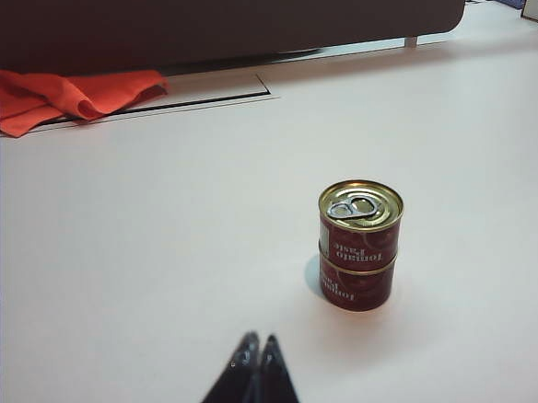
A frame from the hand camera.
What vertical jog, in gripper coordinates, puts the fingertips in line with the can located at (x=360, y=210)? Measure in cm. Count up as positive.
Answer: -6.2
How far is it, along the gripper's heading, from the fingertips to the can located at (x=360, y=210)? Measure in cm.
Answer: 15.6
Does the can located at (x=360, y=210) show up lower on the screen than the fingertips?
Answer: no
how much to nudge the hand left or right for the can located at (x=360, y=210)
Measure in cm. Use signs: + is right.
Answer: 4.5
